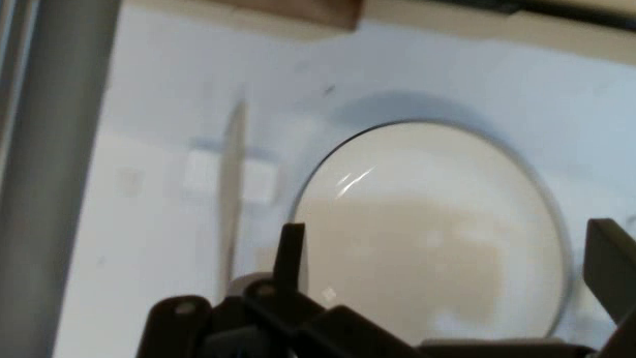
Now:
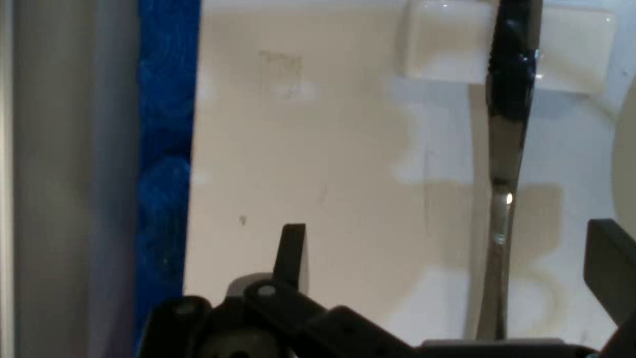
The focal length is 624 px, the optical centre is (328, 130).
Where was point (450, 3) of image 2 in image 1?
[206, 152]
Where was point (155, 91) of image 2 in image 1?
hidden
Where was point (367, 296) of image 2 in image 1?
hidden
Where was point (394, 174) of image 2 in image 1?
[178, 242]
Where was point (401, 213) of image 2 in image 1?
[180, 266]
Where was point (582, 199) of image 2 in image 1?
[270, 264]
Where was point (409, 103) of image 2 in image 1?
[189, 203]
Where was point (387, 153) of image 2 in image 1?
[176, 230]
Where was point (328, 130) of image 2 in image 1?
[148, 215]
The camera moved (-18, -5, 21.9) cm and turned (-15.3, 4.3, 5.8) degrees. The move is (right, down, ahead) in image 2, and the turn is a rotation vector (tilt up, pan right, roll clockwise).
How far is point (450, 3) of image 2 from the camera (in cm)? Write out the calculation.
Same point in image 1: (206, 152)
Lens distortion: small
Corrected for the turn = (206, 152) rotated by (15.3, -4.3, -5.8) degrees = (147, -3)
Shift in x = 147 - 450 = -303 px
Pixels from centre = 147 - 328 = -181 px
Depth = (focal length · move right - pixels from centre · move ahead) / shift = (624 · (-18) - (-181) · 21.9) / (-303) = (-11232 - (-3963.9)) / (-303) = -7268.1 / (-303) = 24.0 cm
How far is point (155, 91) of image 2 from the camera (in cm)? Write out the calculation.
Same point in image 1: hidden, so can't triangulate
Estimated depth ≈ 51.4 cm
